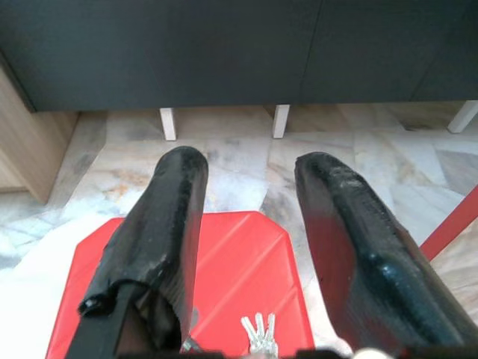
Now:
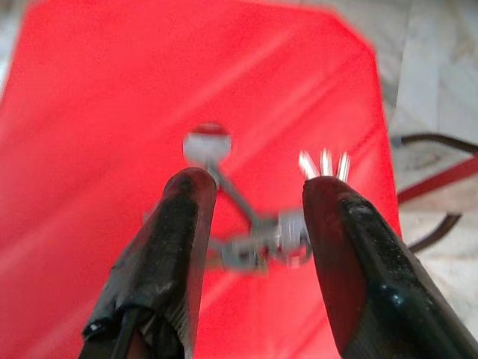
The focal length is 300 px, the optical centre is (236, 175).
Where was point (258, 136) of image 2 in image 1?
[217, 303]
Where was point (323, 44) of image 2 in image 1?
[255, 233]
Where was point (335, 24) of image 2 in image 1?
[263, 217]
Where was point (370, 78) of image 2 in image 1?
[288, 249]
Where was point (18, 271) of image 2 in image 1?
out of view
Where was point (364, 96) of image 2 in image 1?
[285, 262]
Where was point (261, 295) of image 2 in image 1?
out of view
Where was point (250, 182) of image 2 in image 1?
[213, 336]
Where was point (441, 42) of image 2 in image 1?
[391, 171]
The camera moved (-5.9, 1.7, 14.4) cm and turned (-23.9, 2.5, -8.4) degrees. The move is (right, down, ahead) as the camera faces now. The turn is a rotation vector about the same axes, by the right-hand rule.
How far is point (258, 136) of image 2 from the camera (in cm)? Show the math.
Match in image 1: (217, 303)
Lens distortion: small
With the camera's turn undone = (217, 303) rotated by (23.9, -2.5, 8.4) degrees = (197, 167)
Shift in x = 197 - 258 = -61 px
Pixels from centre = 197 - 236 = -39 px
Depth = (focal length * move right - pixels from centre * move ahead) / shift = (300 * (-5.9) - (-39) * 14.4) / (-61) = (-1770 - (-561.6)) / (-61) = -1208.4 / (-61) = 19.8 cm
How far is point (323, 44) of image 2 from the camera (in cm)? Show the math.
Match in image 1: (255, 233)
Lens distortion: small
With the camera's turn undone = (255, 233) rotated by (23.9, -2.5, 8.4) degrees = (242, 108)
Shift in x = 242 - 323 = -81 px
Pixels from centre = 242 - 236 = 6 px
Depth = (focal length * move right - pixels from centre * move ahead) / shift = (300 * (-5.9) - 6 * 14.4) / (-81) = (-1770 - 86.4) / (-81) = -1856.4 / (-81) = 22.9 cm
